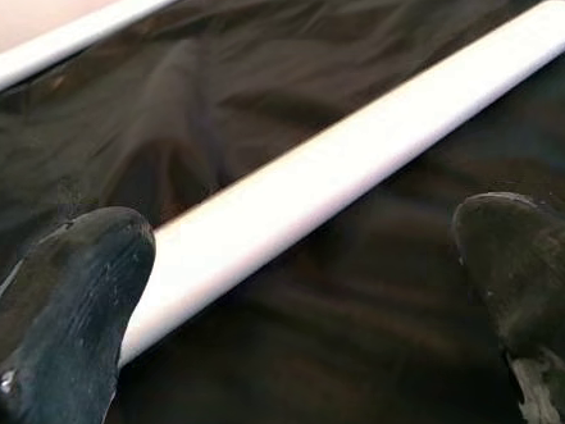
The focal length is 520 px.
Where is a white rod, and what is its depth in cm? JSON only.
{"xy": [232, 233], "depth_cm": 19.0}
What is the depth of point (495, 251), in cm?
8.7
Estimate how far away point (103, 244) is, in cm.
7.8
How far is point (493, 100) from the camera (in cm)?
23.3
